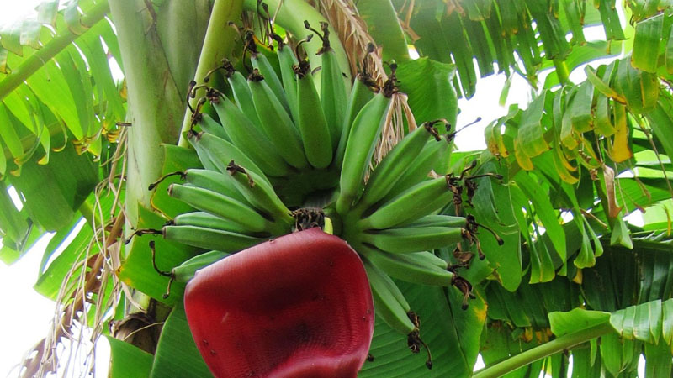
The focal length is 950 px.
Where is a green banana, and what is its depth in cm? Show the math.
Location: (331, 85)
Endpoints: (322, 23), (338, 142)
Span in pixels = sqrt((338 - 322)**2 + (142 - 23)**2) = 120 px
Actual span ~ 13.3 cm
Distance from the camera = focal length * actual span / span in pixels = 950 * 13.3 / 120 = 105.3 cm
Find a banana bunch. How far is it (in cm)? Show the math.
Location: (319, 175)
Endpoints: (193, 115), (473, 241)
Span in pixels = sqrt((473 - 193)**2 + (241 - 115)**2) = 307 px
Actual span ~ 32.3 cm
Distance from the camera = focal length * actual span / span in pixels = 950 * 32.3 / 307 = 100.0 cm
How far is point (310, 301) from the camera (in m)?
0.85
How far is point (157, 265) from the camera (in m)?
1.11
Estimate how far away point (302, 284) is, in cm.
84.8
